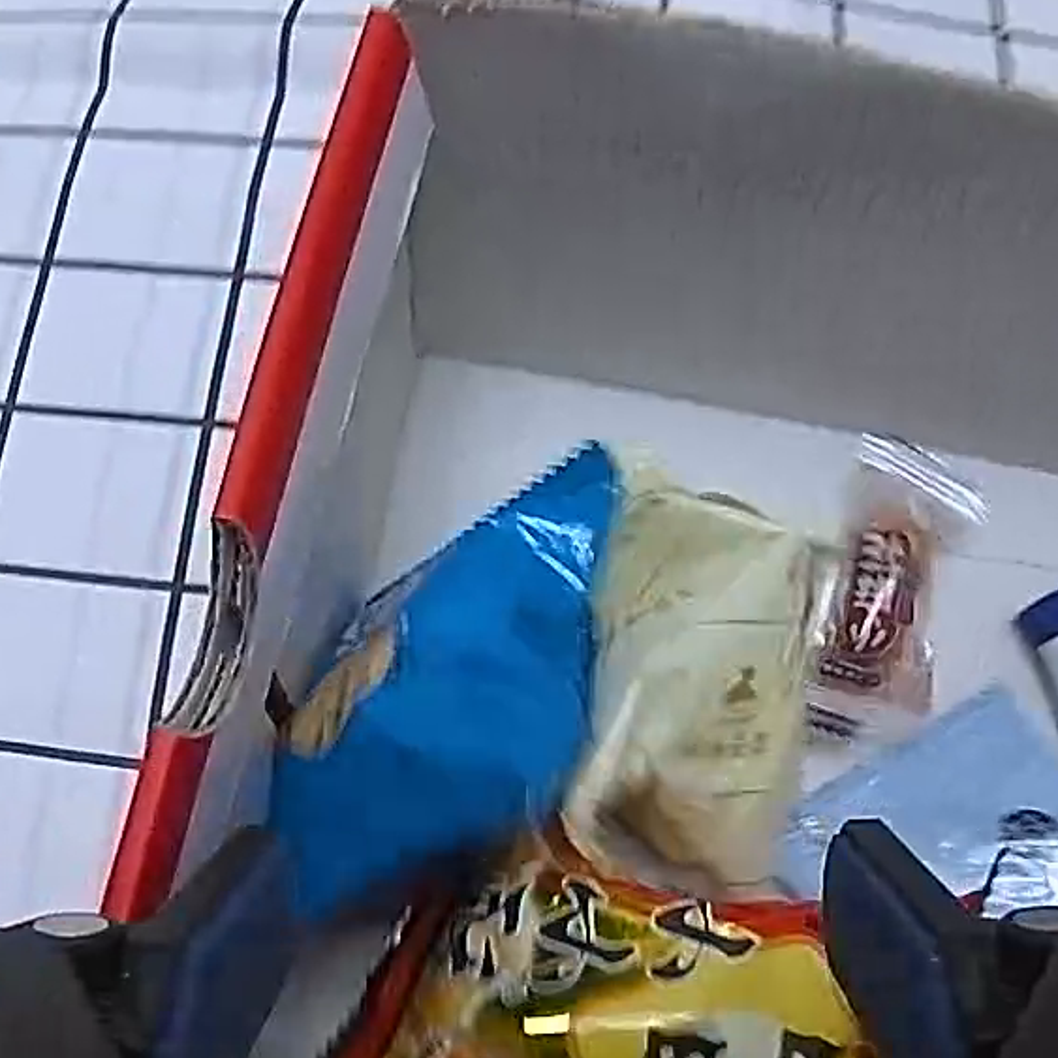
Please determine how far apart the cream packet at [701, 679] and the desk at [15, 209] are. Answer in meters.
Close to 0.207 m.

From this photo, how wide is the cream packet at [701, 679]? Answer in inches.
Close to 1.5 in.

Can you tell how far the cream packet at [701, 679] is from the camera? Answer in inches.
Its depth is about 9.1 in.

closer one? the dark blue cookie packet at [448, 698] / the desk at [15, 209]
The dark blue cookie packet, by the look of it.

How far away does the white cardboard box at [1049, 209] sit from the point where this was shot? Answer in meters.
About 0.231 m from the camera.

